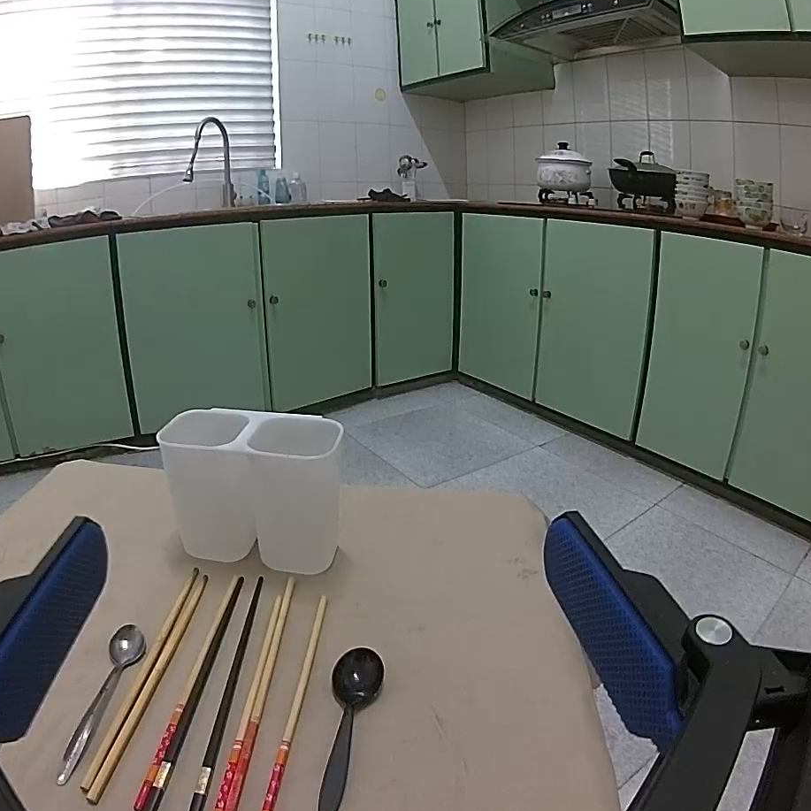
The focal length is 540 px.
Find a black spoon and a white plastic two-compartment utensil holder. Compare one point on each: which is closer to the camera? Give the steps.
Black spoon: at (357, 676), depth ≈ 31.7 cm
White plastic two-compartment utensil holder: at (248, 477), depth ≈ 42.5 cm
Compare the depths: 31.7 < 42.5
Closer to the camera: black spoon
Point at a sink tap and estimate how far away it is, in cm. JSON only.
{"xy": [215, 121], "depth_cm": 198.8}
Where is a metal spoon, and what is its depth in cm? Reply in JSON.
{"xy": [126, 644], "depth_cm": 35.6}
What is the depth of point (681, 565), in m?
1.054
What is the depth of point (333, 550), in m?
0.458
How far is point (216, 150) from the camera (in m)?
2.171
